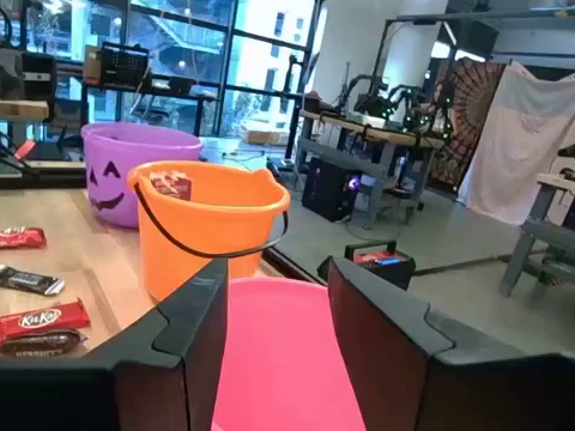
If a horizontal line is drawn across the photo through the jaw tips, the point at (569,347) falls below it.
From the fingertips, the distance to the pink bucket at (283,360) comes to 185 mm.
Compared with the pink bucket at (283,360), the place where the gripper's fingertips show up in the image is higher.
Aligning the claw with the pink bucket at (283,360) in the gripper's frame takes 12 mm to the right and 137 mm down.
